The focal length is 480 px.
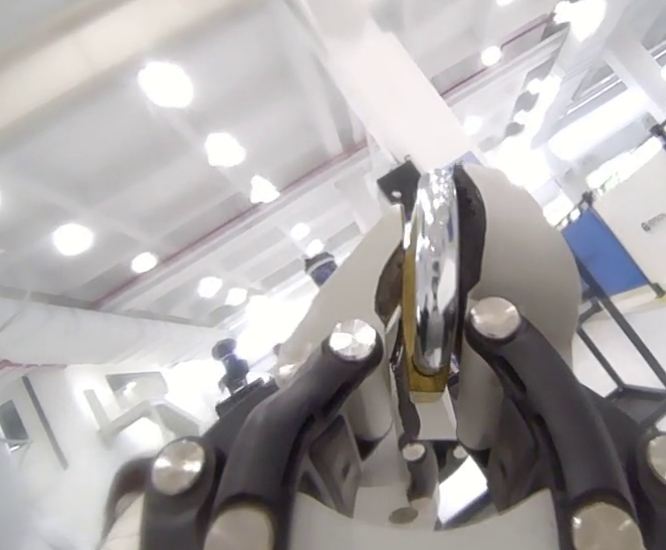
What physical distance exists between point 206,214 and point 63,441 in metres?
2.241

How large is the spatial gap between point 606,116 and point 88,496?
20.068 feet

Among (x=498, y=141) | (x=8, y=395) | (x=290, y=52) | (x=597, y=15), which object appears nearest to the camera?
(x=290, y=52)

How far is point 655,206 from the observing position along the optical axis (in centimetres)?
327.2

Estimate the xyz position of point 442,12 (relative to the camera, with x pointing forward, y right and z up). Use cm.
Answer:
(356.1, 82.6, 207.6)

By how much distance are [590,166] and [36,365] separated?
586.3 centimetres

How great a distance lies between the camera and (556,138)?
206.11 inches

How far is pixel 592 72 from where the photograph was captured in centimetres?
472.9

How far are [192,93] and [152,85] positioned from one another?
1.005 ft

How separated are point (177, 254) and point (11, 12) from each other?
110.80 inches

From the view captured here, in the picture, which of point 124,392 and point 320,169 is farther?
point 124,392

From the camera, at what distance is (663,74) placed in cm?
425.8

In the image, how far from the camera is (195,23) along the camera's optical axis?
245.7cm

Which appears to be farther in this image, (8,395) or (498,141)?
(498,141)

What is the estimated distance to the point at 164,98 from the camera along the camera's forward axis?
3274 millimetres

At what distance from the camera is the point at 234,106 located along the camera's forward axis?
12.071 feet

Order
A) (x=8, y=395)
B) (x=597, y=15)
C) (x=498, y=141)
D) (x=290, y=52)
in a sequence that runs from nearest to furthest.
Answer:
(x=290, y=52)
(x=597, y=15)
(x=8, y=395)
(x=498, y=141)

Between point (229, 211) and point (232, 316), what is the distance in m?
1.916

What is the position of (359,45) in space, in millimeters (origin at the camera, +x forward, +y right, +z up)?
(2955, 139, 1438)

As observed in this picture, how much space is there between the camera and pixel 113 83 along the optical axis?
302.3 cm

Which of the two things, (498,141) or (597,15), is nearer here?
(597,15)

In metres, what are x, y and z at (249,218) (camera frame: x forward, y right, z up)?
(5.061, -0.823, 0.561)

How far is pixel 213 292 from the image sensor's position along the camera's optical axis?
6.130 m
